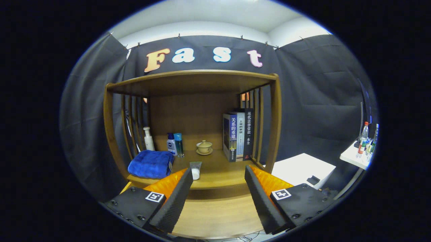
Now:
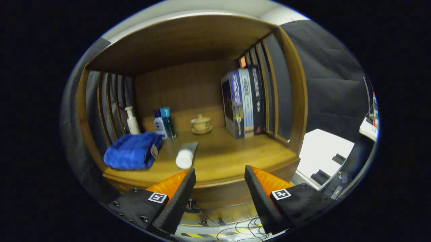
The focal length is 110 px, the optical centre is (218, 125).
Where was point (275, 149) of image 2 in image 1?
hidden
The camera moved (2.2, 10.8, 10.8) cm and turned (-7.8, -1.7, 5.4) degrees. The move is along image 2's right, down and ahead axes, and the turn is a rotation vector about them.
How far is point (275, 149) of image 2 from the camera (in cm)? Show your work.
Match in image 1: hidden, so can't triangulate
Estimated depth ≈ 26.1 cm
